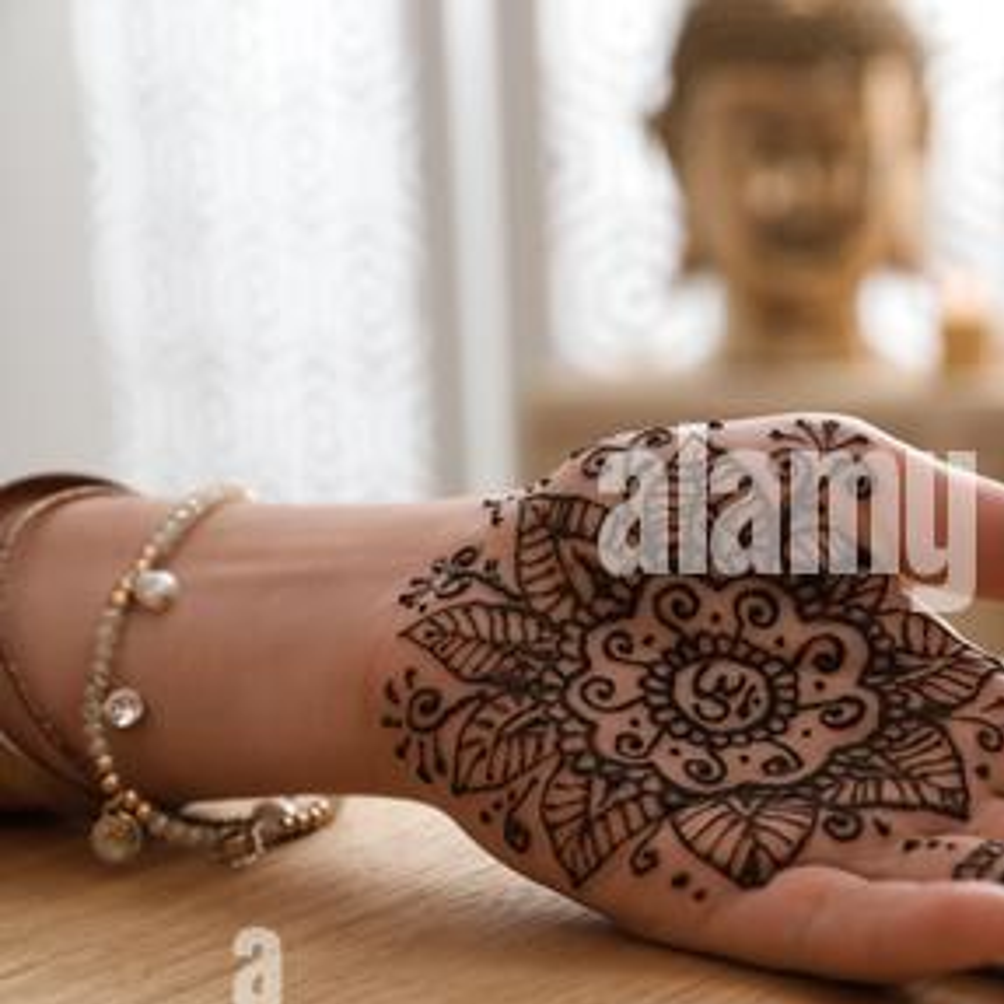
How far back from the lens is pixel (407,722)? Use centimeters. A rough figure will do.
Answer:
55
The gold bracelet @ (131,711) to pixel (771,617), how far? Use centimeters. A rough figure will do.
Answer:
12
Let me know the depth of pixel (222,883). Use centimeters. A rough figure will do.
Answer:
56
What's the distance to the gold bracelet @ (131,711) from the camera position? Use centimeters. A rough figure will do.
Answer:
57
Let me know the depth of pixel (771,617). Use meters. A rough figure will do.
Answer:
0.55
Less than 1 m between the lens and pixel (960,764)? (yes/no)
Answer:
Yes.
